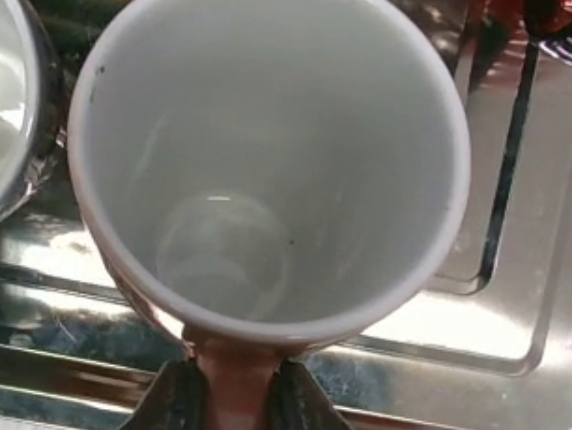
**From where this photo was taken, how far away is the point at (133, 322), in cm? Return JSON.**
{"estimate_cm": 22.3}

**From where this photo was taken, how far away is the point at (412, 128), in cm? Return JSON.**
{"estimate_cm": 13.0}

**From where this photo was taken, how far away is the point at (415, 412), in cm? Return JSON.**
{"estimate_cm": 23.4}

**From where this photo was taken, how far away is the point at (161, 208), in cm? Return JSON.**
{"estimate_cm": 15.9}

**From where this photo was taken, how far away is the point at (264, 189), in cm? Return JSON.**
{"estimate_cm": 16.9}

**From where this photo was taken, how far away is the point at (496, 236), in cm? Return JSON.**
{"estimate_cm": 23.9}

